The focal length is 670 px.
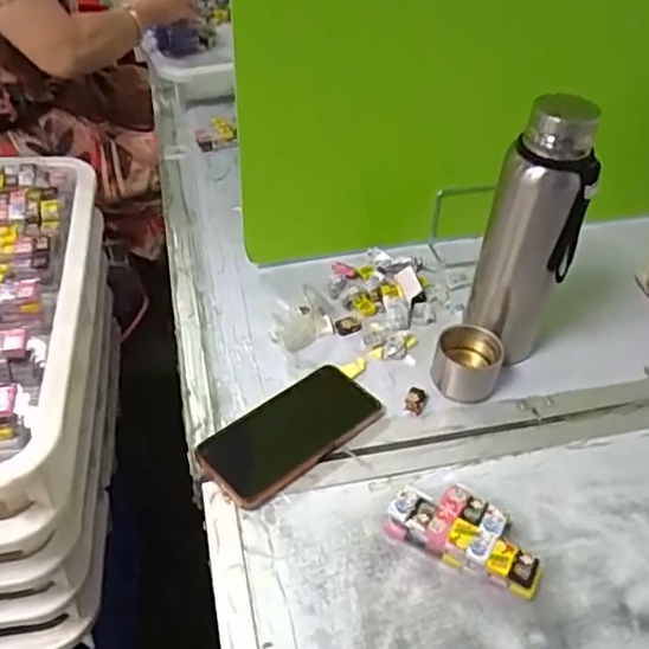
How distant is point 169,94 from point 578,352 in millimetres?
704

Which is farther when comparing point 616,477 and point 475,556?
point 616,477

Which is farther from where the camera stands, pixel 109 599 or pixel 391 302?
pixel 109 599

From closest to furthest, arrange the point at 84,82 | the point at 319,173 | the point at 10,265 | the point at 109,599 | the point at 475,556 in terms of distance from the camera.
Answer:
the point at 475,556 < the point at 10,265 < the point at 319,173 < the point at 84,82 < the point at 109,599

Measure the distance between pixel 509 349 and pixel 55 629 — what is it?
0.513m

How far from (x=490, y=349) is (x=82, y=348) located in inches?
15.57

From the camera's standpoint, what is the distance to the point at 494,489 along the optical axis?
0.584 metres

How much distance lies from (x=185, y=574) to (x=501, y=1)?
1061 millimetres

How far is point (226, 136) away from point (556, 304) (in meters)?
0.501

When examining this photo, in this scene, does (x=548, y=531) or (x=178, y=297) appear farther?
(x=178, y=297)

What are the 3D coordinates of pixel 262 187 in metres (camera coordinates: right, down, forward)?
(-0.086, -0.189, 0.932)

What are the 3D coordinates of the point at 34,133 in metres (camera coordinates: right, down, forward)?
(-0.430, -0.284, 1.002)

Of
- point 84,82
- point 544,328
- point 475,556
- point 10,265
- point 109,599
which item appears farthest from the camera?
point 109,599

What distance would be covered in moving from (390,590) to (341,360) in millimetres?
235

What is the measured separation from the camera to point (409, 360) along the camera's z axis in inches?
26.99

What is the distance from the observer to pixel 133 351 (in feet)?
5.173

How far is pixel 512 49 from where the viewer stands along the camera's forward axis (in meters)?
0.911

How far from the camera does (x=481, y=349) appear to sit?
654mm

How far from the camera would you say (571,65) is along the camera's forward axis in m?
0.970

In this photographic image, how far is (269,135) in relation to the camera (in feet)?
2.756

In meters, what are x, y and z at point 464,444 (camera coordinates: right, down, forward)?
(0.128, 0.110, 0.616)

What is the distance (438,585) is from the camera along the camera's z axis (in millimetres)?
518

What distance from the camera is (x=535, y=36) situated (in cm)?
92.5
